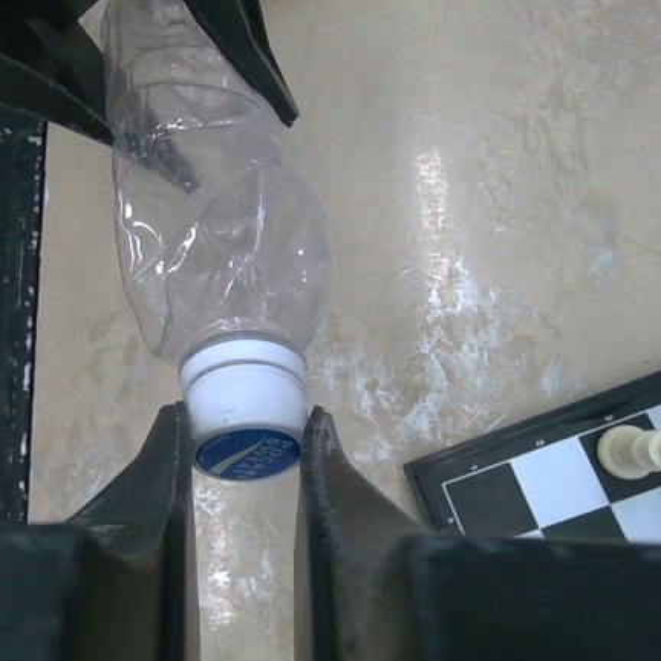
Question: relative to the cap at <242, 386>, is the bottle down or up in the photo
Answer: up

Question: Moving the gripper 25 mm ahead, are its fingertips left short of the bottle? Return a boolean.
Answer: True

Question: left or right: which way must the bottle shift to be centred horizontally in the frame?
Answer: right

